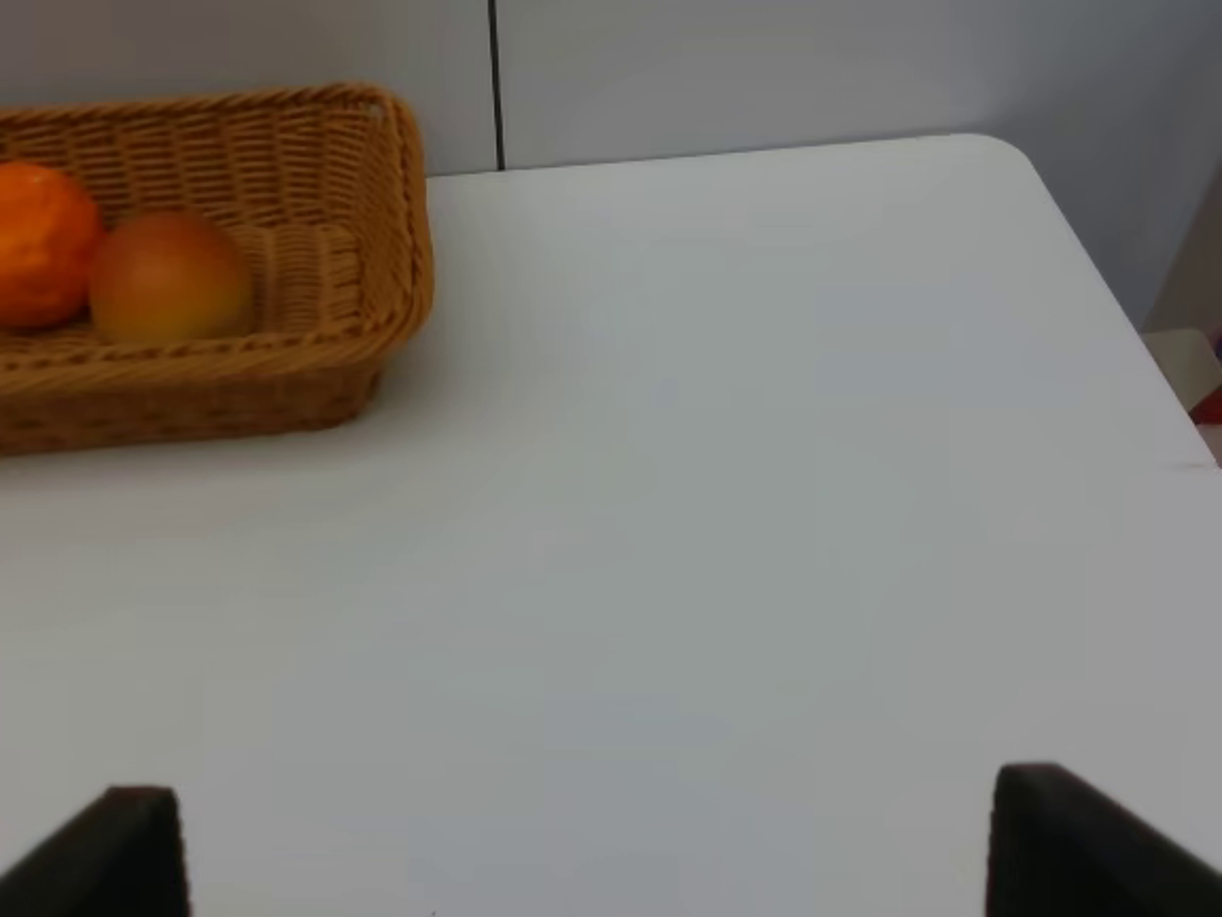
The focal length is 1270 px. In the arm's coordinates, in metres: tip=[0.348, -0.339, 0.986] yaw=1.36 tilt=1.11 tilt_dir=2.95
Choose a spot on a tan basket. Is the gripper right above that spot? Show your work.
Tan basket: at (287, 385)
Going straight down, the gripper lands: below the image
Gap right in the image ≈ -0.116 m
Gap up in the image ≈ 0.322 m
Image right, in the arm's axes = (cos(yaw), sin(yaw)) = (cos(1.36), sin(1.36)) = (0.209, 0.978)
Image up, in the arm's axes = (-sin(yaw), cos(yaw)) = (-0.978, 0.209)
Move = gap right × image right + gap up × image up = -0.116 × (0.209, 0.978) + 0.322 × (-0.978, 0.209) = (-0.339, -0.046) m
Target = tip + move = (0.348, -0.339) + (-0.339, -0.046) = (0.009, -0.385) m
Distance to move = √((-0.339)² + (-0.046)²) = 0.342 m
Lined up (within 0.02 m)? 0.342 ≥ 0.02, so no
